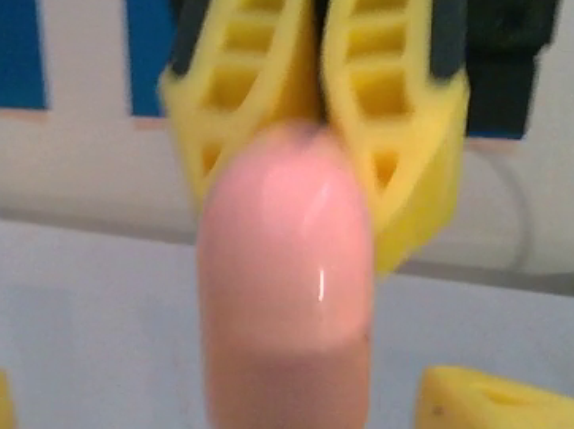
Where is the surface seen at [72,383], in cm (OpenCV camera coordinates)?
(-15.7, 12.4, 44.7)

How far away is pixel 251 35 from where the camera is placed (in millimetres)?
127

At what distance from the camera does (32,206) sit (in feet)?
2.564

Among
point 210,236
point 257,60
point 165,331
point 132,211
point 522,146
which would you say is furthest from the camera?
point 132,211

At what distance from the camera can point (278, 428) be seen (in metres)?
0.073

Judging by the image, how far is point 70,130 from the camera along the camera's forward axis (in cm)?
73.3

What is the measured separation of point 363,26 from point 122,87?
0.624 m

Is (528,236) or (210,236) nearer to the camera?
(210,236)

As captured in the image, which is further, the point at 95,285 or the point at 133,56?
the point at 133,56

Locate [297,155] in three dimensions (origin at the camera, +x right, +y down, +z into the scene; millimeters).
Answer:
(1, -7, 75)

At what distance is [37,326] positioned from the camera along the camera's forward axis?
51.6 cm

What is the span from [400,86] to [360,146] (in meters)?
0.015

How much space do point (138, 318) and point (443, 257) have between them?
1.070 feet

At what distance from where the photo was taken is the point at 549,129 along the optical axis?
61.2cm

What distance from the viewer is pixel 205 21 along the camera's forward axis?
128 mm

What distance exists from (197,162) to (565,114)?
0.564m

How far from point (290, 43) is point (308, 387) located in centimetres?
7.2

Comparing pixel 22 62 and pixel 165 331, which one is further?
pixel 22 62

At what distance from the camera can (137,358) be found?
0.483m

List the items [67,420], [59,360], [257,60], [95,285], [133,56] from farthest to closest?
1. [133,56]
2. [95,285]
3. [59,360]
4. [67,420]
5. [257,60]

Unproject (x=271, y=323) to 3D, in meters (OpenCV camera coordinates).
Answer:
(-0.002, 0.012, 0.070)

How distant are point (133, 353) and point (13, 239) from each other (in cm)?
27.9

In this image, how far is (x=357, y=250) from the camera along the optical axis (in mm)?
72
